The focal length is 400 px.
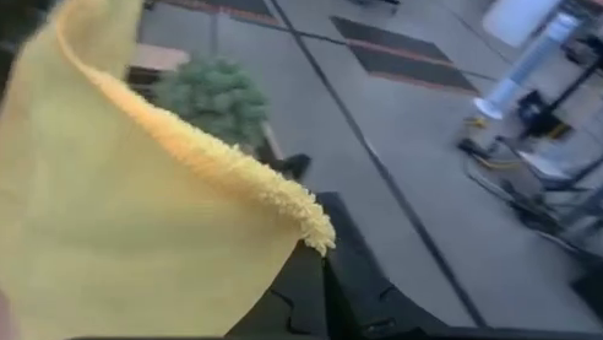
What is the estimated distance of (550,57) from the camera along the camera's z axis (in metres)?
3.294

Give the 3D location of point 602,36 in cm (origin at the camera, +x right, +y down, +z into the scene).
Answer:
(190.1, -84.4, 268.6)

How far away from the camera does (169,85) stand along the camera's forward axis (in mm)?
470

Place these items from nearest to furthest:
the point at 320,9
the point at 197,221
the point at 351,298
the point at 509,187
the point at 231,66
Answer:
the point at 351,298, the point at 197,221, the point at 231,66, the point at 509,187, the point at 320,9

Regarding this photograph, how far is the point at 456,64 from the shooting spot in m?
4.279

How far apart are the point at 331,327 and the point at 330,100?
8.903 feet

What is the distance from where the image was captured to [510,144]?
310.6cm

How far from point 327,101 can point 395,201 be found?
0.880 m

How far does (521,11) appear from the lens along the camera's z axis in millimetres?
4675

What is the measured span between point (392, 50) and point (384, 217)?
225.5 centimetres

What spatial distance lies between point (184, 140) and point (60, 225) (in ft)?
0.187

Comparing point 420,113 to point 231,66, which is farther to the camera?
point 420,113

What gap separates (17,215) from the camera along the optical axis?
14.2 cm

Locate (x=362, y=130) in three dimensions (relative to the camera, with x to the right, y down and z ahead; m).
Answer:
(0.382, -0.248, 2.594)

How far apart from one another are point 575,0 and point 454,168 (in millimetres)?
2657

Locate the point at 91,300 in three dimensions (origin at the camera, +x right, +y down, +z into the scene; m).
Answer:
(-0.076, 0.047, 0.137)

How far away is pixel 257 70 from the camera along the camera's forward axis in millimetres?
2644

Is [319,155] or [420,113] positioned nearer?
[319,155]

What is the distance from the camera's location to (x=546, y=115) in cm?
322.4

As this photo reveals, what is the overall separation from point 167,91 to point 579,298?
2543 mm

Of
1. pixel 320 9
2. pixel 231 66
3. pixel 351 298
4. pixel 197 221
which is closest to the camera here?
pixel 351 298

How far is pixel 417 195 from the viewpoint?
2.314 meters

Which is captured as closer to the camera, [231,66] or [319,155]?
[231,66]
